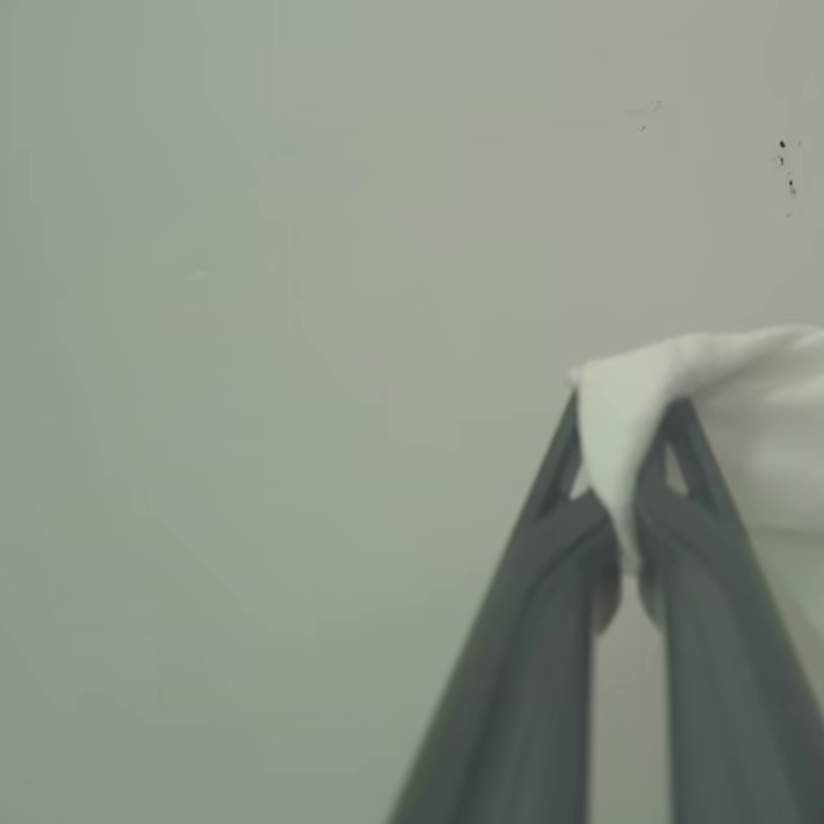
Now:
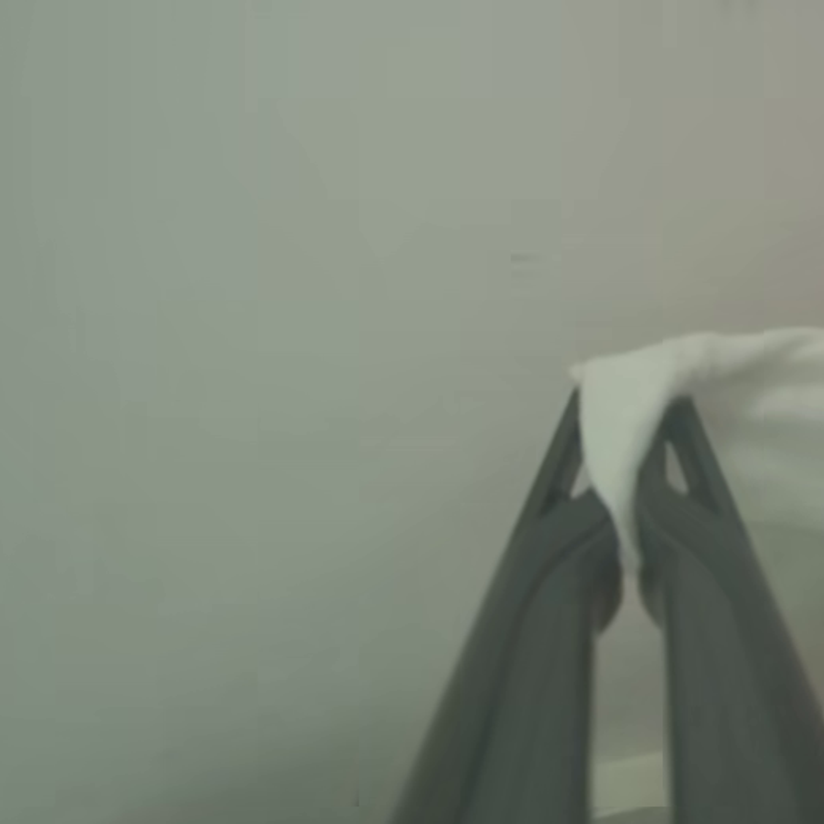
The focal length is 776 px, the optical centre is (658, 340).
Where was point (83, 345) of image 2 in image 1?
[303, 811]
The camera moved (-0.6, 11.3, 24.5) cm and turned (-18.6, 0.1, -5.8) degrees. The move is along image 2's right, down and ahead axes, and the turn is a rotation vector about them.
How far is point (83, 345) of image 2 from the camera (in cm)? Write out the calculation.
Same point in image 1: (303, 811)
Lens distortion: too large to triangulate
Depth ≈ 34.2 cm
